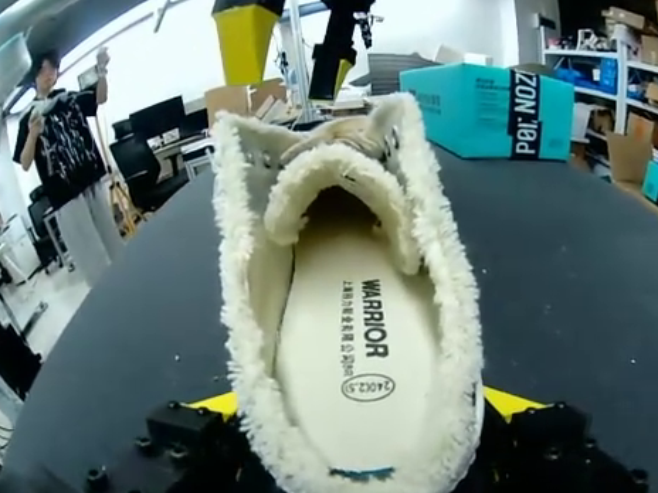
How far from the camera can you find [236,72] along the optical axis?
0.12m

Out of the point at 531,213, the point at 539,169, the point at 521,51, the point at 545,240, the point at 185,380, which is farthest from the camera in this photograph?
the point at 521,51

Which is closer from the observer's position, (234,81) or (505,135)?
(234,81)

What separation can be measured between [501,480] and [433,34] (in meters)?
3.66

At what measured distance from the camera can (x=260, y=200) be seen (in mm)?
116

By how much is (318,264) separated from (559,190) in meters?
0.32

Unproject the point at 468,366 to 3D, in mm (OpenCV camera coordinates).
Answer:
(33, 28, 61)

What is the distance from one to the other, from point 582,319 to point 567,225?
0.422 feet

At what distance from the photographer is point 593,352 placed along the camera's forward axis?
0.315 feet

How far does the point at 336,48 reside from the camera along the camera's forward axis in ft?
0.60

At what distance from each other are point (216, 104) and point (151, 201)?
100.8 cm

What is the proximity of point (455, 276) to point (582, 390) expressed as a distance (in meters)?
0.09

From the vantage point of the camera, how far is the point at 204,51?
2.52 metres

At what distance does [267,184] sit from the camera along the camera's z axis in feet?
0.42

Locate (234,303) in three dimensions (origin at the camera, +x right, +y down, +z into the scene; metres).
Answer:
(-0.028, 0.016, 0.084)

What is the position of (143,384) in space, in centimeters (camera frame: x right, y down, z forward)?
(-10.5, 7.1, 12.8)

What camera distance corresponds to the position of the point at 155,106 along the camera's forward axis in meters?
2.32

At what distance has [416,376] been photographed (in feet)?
0.27

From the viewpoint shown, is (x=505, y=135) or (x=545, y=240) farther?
(x=505, y=135)

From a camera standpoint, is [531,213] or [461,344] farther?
[531,213]

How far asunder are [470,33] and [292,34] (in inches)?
88.86

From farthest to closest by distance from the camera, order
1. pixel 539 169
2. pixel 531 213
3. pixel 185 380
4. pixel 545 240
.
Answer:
pixel 539 169 → pixel 531 213 → pixel 545 240 → pixel 185 380

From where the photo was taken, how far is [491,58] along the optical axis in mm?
2567
